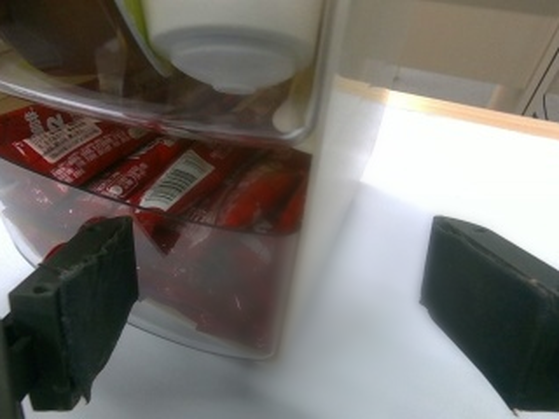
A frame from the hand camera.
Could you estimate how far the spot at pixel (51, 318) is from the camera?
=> about 5.9 centimetres
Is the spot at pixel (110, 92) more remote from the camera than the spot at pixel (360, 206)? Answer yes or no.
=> no
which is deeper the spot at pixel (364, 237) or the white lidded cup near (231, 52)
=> the spot at pixel (364, 237)
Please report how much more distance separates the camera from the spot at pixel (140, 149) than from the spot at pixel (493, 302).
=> about 7.3 centimetres
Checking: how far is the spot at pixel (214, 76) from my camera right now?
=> about 7.7 centimetres
